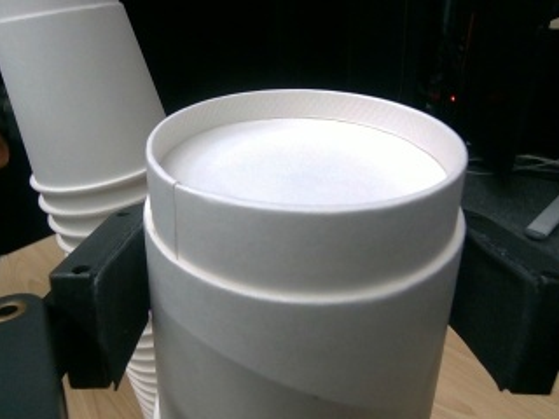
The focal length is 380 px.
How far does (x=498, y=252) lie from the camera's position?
7.6 cm

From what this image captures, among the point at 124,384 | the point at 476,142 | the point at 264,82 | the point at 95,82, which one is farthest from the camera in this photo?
the point at 476,142

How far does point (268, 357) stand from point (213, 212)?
0.025 metres

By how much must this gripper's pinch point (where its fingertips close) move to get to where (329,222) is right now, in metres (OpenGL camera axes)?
(0.006, 0.005, 0.060)

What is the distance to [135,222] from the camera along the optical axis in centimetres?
7.9

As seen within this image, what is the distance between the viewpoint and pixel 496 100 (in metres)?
1.692

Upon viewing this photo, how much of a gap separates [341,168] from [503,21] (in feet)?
5.991

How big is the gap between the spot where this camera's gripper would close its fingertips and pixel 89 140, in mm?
122

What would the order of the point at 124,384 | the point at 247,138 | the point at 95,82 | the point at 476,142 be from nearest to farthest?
the point at 247,138 < the point at 95,82 < the point at 124,384 < the point at 476,142

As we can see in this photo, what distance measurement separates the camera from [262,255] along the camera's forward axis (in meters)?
0.056

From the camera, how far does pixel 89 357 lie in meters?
0.067

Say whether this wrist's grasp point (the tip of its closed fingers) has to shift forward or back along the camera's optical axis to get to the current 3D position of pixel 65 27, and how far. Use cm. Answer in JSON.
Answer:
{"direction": "forward", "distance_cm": 5.2}

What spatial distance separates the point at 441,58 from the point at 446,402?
1919 mm

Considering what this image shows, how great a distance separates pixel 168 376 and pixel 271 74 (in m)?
1.545

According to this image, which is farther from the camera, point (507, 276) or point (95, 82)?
point (95, 82)

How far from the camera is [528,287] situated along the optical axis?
6.9 centimetres

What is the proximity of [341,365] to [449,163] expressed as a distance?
0.043m

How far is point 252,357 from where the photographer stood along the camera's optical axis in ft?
0.201

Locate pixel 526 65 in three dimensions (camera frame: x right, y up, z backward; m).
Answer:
(0.877, 0.514, -1.404)

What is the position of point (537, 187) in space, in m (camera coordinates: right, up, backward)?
(1.171, 0.100, -1.802)

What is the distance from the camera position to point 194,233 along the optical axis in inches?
2.30

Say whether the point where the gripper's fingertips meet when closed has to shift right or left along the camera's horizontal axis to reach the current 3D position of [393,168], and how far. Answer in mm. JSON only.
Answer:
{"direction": "right", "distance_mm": 22}

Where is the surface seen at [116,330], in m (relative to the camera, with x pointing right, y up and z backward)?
(-0.031, -0.023, -0.070)

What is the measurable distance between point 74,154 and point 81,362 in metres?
0.141

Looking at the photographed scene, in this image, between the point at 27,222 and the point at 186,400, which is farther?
the point at 27,222

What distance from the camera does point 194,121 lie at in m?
0.087

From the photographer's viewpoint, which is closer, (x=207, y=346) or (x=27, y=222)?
(x=207, y=346)
